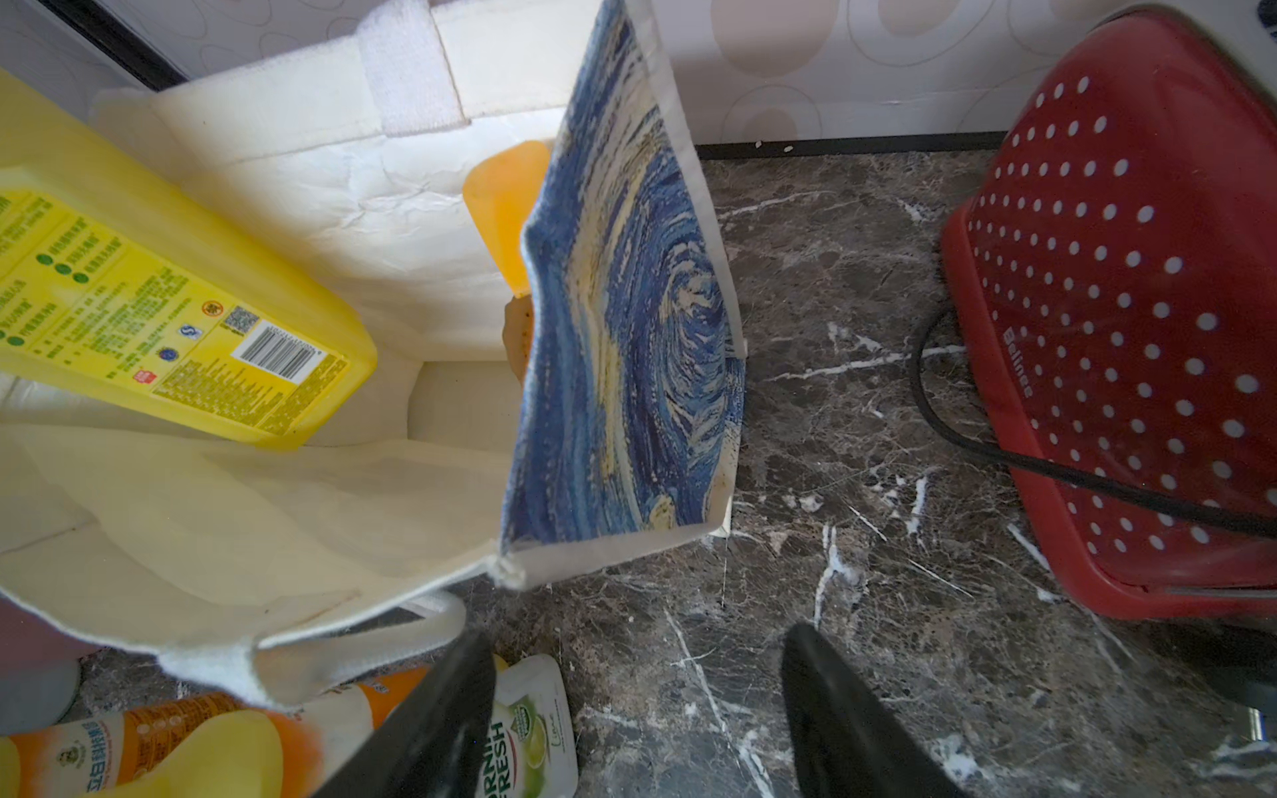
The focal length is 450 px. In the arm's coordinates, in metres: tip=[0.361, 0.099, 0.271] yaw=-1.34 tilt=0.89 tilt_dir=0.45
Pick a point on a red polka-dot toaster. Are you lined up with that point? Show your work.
Red polka-dot toaster: at (1107, 310)
Going straight down, the gripper lands at: (732, 615)
Gap right in the picture ~ 0.192 m
Gap up in the picture ~ 0.126 m
Picture right, in the arm's axes = (cos(yaw), sin(yaw)) = (cos(-1.34), sin(-1.34)) = (0.229, -0.973)
Picture up, in the arm's axes = (-sin(yaw), cos(yaw)) = (0.973, 0.229)
Move = gap right * picture right + gap up * picture up = 0.192 * (0.229, -0.973) + 0.126 * (0.973, 0.229) = (0.167, -0.158) m
New position = tip + move = (0.361, 0.099) + (0.167, -0.158) = (0.528, -0.059) m
Length of the move = sqrt(0.167**2 + (-0.158)**2) = 0.230 m
Lined up (within 0.02 m)? 0.230 >= 0.02, so no
